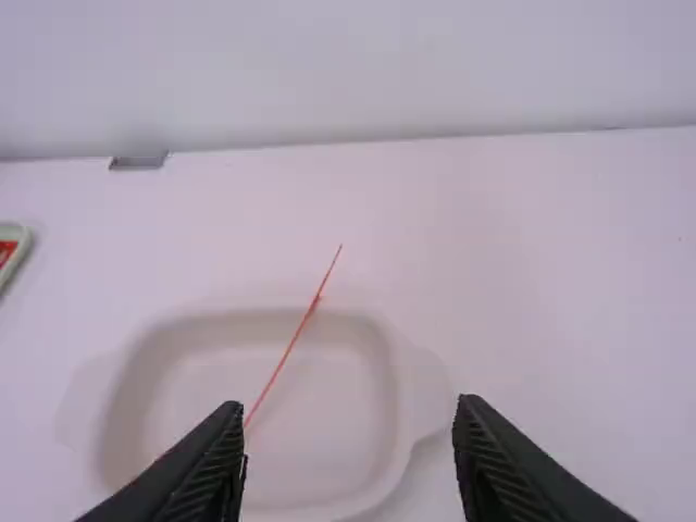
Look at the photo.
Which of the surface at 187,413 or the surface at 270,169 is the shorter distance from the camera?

the surface at 187,413

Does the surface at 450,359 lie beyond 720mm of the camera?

no

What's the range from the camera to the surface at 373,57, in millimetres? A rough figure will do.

457mm

